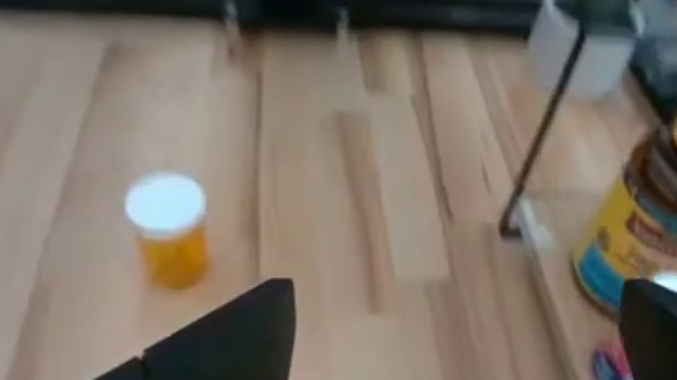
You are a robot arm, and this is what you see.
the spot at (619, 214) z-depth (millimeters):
327
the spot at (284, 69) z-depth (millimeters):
586
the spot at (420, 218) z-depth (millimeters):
472
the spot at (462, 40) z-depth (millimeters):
650
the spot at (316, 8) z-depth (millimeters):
626
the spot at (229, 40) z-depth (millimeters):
608
